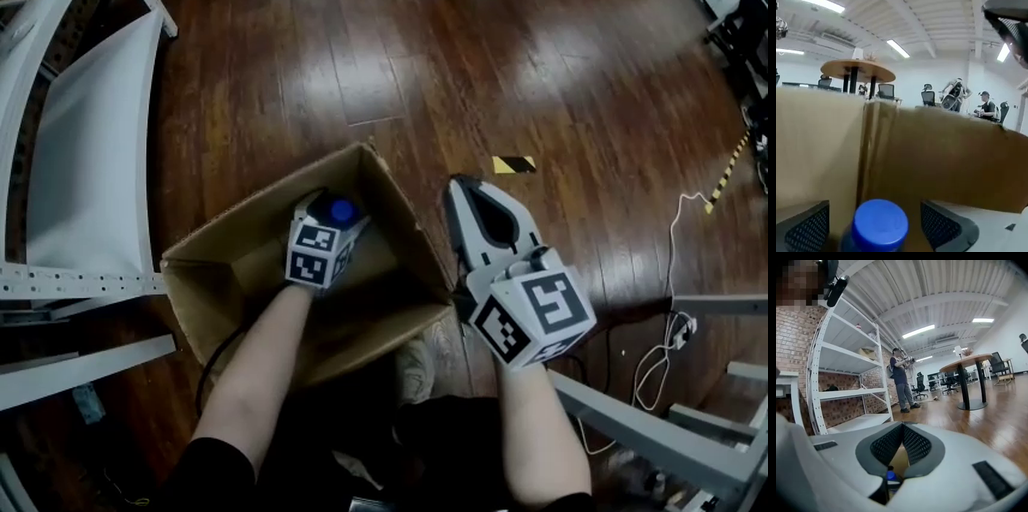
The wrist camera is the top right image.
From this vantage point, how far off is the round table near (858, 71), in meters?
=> Roughly 1.215 meters.
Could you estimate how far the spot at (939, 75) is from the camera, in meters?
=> Roughly 4.152 meters.
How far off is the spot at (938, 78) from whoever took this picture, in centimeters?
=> Roughly 416.5 centimeters.
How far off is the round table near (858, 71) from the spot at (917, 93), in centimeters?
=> Roughly 358.5 centimeters.
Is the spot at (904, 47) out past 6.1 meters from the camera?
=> Nope.
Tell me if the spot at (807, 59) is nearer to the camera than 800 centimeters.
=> Yep.
